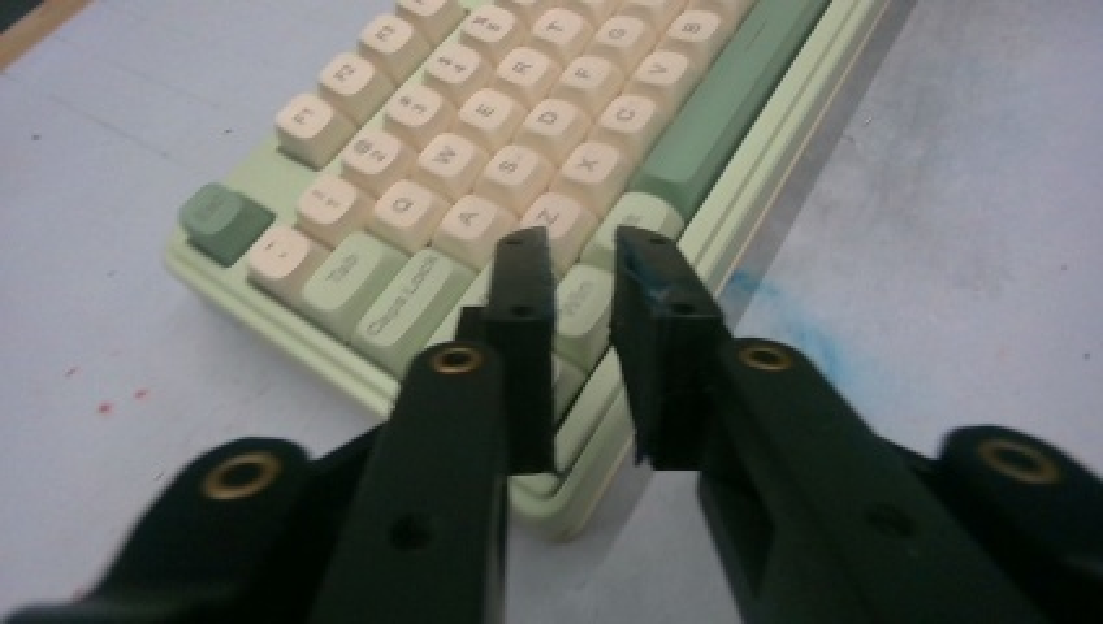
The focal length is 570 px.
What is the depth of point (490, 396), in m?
0.072
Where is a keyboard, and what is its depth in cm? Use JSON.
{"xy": [576, 118], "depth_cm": 15.4}
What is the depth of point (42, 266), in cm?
21.4
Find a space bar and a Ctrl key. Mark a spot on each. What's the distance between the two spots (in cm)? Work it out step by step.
Space bar: pixel (688, 159), depth ≈ 14.2 cm
Ctrl key: pixel (225, 219), depth ≈ 15.2 cm
Offset across the image ≈ 12.3 cm
Depth offset = 15.2 - 14.2 = 1.0 cm
Straight-line distance = √(offset across the image² + depth offset²) = √(12.3² + 1.0²) = 12.3 cm
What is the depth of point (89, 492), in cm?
16.2
